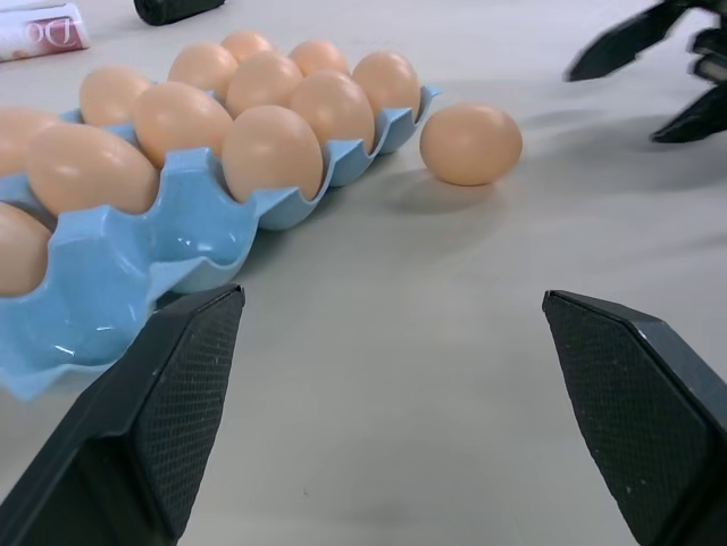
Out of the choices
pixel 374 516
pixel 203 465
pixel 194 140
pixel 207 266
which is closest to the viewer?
pixel 203 465

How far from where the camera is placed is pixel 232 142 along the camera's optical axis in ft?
0.619

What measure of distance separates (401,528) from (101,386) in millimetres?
78

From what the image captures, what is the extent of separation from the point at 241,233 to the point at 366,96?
0.119 m

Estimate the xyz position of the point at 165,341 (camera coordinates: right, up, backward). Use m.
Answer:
(-0.030, -0.010, -0.068)

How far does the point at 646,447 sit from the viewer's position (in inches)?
2.66

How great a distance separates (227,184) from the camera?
195mm

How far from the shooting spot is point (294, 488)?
0.376 ft

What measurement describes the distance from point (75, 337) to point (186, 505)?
107 mm

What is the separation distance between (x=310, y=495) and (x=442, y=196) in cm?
16.4

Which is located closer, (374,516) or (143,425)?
(143,425)

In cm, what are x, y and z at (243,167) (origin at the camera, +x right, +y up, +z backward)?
(-4.9, 4.4, -18.5)

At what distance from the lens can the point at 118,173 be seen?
0.580 ft

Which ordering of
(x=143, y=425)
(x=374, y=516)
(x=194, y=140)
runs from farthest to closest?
(x=194, y=140)
(x=374, y=516)
(x=143, y=425)

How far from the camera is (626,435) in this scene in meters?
0.072

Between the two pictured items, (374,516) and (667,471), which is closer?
(667,471)

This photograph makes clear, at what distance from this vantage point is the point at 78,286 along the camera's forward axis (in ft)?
0.507

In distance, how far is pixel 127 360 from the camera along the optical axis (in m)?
0.065

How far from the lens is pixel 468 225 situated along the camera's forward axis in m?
0.213

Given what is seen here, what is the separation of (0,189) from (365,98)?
164 millimetres

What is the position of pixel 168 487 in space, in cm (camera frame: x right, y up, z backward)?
(-2.8, -3.1, -6.4)

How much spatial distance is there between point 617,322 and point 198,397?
73mm

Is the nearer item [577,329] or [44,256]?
[577,329]
